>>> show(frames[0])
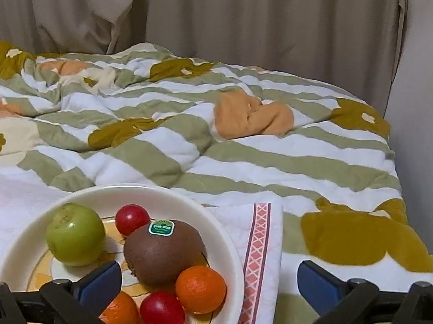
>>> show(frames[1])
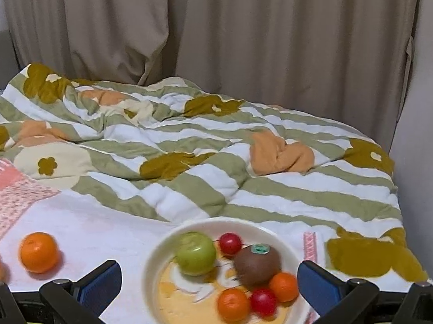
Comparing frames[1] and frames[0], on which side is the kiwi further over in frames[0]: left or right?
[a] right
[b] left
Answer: [b] left
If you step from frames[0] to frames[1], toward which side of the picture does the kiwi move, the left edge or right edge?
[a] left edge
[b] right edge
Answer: [b] right edge
